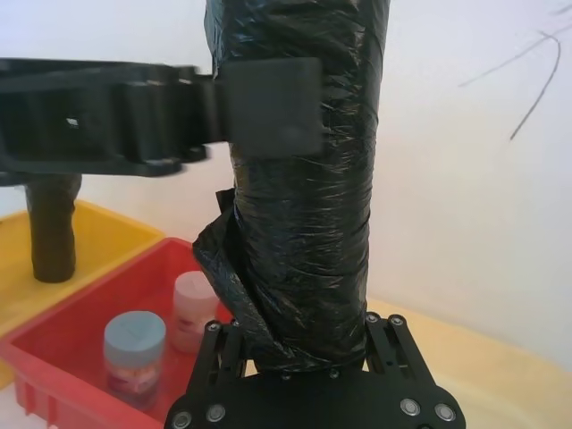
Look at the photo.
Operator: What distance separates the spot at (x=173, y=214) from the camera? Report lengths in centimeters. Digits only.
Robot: 56.5
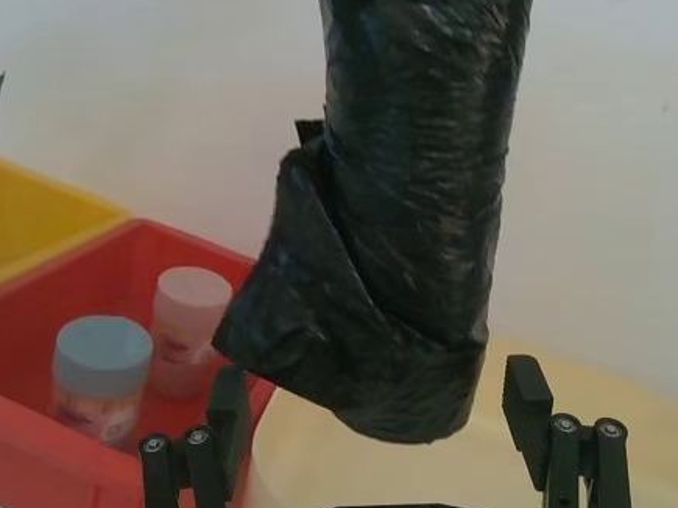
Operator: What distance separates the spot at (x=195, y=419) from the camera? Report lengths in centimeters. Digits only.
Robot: 42.2
